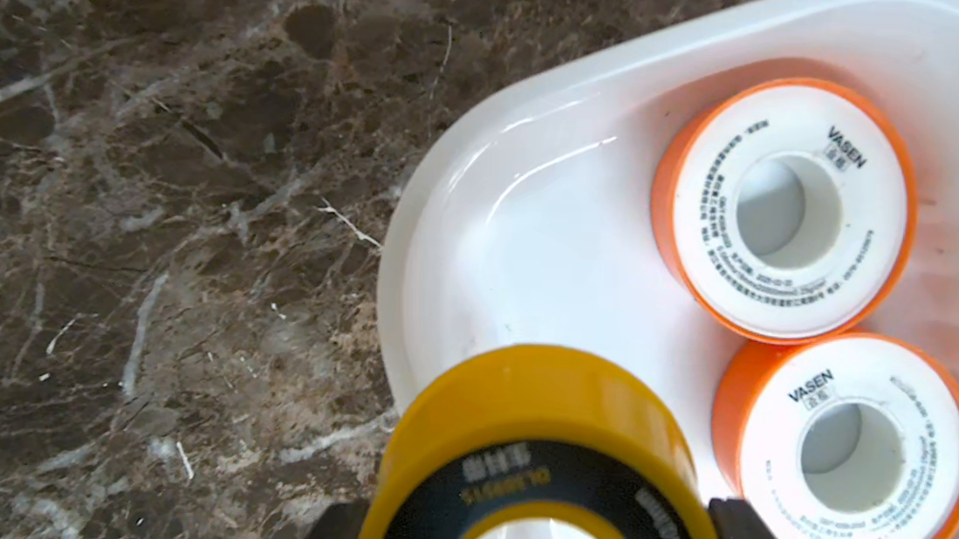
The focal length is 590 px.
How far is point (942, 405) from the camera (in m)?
0.173
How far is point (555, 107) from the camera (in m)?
0.129
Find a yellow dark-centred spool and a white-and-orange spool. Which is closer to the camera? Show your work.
Yellow dark-centred spool: pixel (537, 434), depth ≈ 7.8 cm
White-and-orange spool: pixel (782, 187), depth ≈ 17.5 cm
Depths: 7.8 < 17.5
Closer to the camera: yellow dark-centred spool
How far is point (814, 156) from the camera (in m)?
0.168
